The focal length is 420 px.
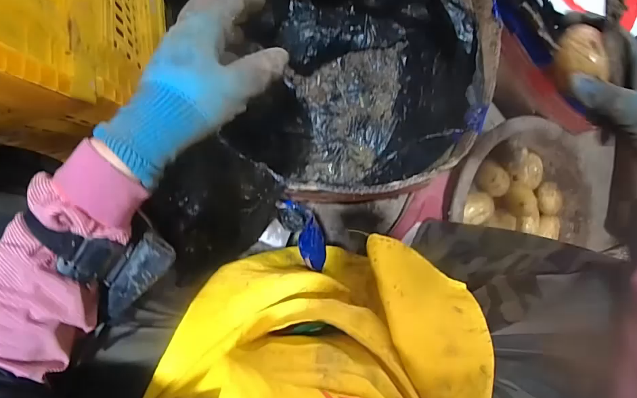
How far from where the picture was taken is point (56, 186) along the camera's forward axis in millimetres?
225

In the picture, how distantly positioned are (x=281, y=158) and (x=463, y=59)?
0.317 metres

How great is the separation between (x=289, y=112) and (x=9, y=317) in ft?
1.666

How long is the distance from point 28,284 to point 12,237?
3.7 cm

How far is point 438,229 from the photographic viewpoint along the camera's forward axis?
2.045ft

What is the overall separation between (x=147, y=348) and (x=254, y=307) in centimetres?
10.8

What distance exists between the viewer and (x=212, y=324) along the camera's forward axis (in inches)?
14.10

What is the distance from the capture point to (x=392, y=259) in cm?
44.0

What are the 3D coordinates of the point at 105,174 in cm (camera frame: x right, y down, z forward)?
(-12.7, -1.7, 22.9)

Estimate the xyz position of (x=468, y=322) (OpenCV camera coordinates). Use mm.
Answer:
(155, 117, 388)

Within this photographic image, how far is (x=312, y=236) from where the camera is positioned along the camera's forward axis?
1.816 ft

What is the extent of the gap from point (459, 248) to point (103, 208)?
1.555 ft

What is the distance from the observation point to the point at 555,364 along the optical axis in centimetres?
33.8

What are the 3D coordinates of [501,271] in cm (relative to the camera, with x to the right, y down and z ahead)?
(22.4, 7.9, 46.3)

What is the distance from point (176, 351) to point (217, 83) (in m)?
0.232

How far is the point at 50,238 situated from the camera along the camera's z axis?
8.72 inches

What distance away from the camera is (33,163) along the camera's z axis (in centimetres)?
29.7

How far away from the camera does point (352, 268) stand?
550mm
